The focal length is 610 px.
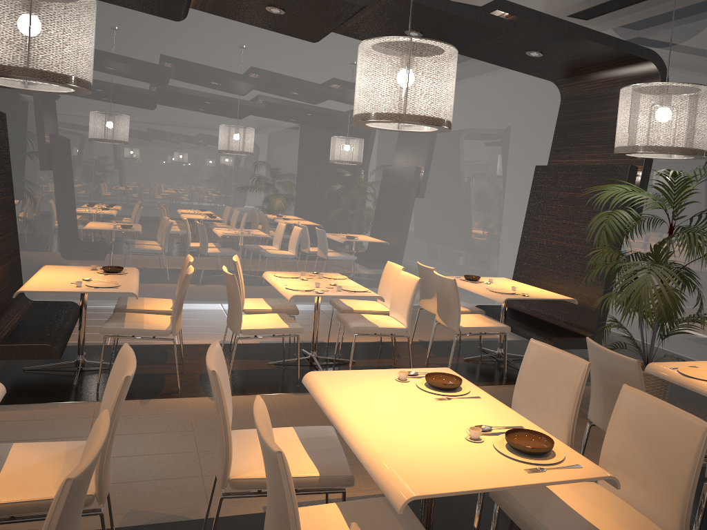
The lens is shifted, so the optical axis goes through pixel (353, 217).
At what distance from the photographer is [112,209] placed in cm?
688

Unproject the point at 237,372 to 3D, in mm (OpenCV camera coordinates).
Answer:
(-947, 1272, 4996)

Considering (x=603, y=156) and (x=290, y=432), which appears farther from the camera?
(x=603, y=156)

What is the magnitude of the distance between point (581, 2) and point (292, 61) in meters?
3.46

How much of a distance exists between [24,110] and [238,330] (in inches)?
151

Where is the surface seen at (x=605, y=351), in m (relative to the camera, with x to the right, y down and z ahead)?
(1.29, 0.69, 3.13)

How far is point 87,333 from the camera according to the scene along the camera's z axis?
19.0 ft

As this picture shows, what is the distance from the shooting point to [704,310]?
6229 mm

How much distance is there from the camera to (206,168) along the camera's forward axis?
23.6 feet

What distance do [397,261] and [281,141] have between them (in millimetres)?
2194

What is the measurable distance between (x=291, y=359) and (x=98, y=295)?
2849 mm

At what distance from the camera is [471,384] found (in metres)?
2.82

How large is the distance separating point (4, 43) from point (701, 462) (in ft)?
11.1

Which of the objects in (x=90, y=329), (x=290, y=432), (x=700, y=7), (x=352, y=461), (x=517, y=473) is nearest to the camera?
(x=517, y=473)

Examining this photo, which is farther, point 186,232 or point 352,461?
point 186,232

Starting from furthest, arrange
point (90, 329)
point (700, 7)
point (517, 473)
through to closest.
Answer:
point (700, 7)
point (90, 329)
point (517, 473)

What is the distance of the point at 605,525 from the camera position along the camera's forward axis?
2.17 metres

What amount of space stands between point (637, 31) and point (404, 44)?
16.5 feet

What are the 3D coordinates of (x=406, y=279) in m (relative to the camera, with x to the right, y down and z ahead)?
(0.46, 0.55, 5.31)

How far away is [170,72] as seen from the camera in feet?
22.9

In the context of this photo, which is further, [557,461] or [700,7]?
[700,7]

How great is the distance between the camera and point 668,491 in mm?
2174

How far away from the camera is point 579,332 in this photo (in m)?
5.61
